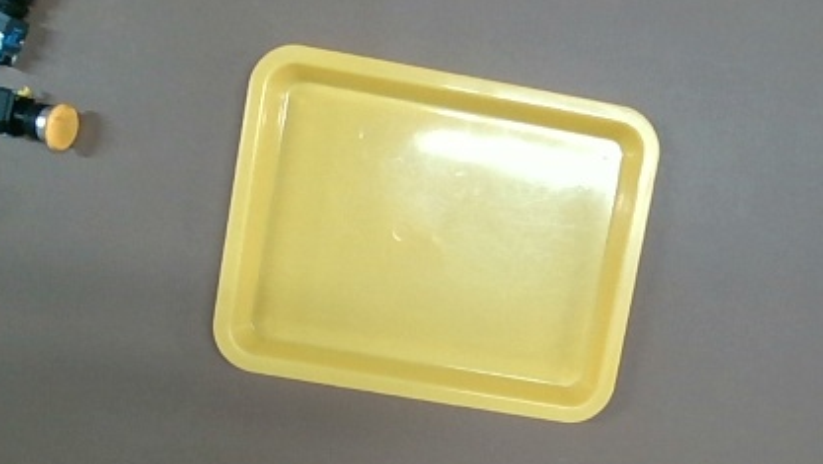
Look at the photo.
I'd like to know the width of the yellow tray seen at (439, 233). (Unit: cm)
~33.1 cm
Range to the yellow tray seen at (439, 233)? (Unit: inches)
~25.3 in
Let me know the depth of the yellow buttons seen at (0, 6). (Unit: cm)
~58.8 cm
